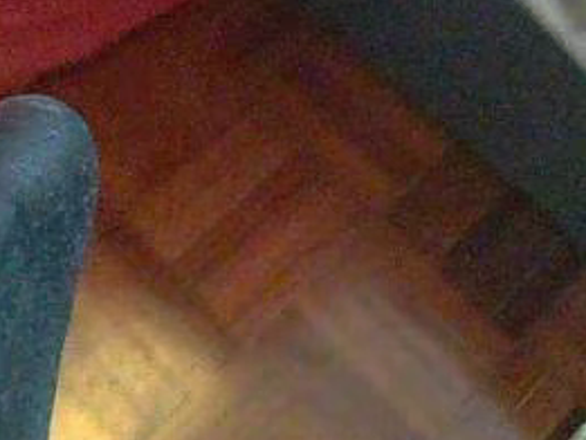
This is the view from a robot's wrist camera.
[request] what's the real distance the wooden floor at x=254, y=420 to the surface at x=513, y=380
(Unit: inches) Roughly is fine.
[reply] 7 inches
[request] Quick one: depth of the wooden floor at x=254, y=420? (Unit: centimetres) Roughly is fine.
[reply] 60 centimetres
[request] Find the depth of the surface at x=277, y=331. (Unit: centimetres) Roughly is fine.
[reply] 62 centimetres
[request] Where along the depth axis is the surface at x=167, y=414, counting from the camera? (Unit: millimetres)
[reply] 606 millimetres
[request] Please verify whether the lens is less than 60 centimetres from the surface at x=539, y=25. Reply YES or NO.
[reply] YES
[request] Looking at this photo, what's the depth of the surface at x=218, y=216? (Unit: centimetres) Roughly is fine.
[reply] 65 centimetres
